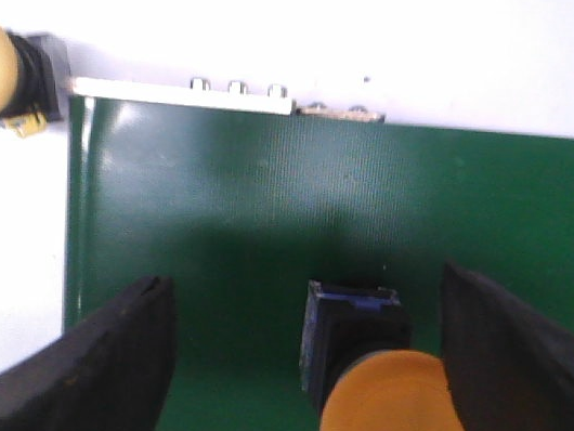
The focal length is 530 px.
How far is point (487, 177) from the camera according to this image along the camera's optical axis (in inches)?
7.73

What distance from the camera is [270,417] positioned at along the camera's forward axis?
205 mm

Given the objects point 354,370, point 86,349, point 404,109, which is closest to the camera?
point 86,349

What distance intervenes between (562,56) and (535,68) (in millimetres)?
15

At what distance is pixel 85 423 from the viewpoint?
0.08 metres

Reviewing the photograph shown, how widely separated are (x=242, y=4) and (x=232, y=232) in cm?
11.8

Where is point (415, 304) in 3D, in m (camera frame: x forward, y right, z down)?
(0.203, 0.049, 0.034)

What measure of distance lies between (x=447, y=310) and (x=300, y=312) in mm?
86

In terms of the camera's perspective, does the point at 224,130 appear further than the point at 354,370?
Yes

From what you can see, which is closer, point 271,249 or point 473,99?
point 271,249

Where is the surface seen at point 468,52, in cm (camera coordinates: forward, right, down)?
(25.7, 9.0, -8.1)

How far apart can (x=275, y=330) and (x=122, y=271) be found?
59 mm

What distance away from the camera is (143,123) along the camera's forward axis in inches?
7.30

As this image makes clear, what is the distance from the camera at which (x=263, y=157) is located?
19.0 cm

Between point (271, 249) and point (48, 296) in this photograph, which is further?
point (48, 296)

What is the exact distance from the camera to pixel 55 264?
26.0cm

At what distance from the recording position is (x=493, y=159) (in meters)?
0.20

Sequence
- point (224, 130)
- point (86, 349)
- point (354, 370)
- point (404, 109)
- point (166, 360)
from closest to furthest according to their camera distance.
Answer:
point (86, 349), point (166, 360), point (354, 370), point (224, 130), point (404, 109)

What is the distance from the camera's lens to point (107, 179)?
189mm

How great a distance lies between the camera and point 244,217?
19.4 cm

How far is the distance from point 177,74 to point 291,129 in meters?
0.09

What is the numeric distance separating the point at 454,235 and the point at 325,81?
4.00 inches

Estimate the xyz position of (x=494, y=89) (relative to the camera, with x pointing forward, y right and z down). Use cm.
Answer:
(26.0, 10.4, -6.3)
